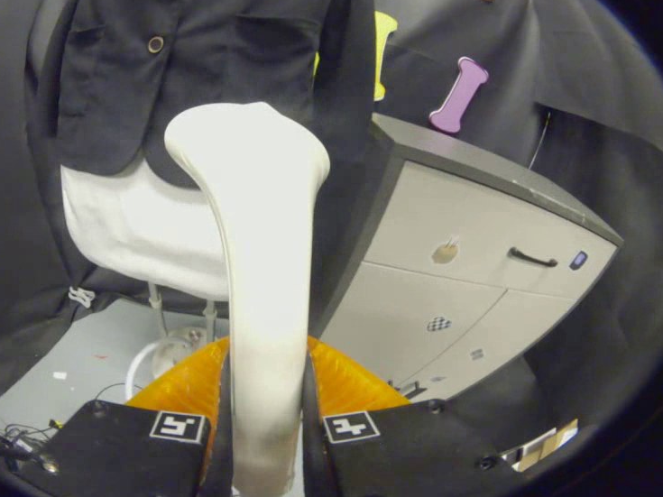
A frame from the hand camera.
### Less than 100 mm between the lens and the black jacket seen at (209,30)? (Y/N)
N

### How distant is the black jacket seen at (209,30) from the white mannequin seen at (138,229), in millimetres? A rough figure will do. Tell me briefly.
Estimated: 294 mm.

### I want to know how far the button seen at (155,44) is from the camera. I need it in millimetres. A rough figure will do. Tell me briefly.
It's roughly 196 mm from the lens.

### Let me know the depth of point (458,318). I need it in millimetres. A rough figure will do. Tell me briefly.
Depth: 470 mm.

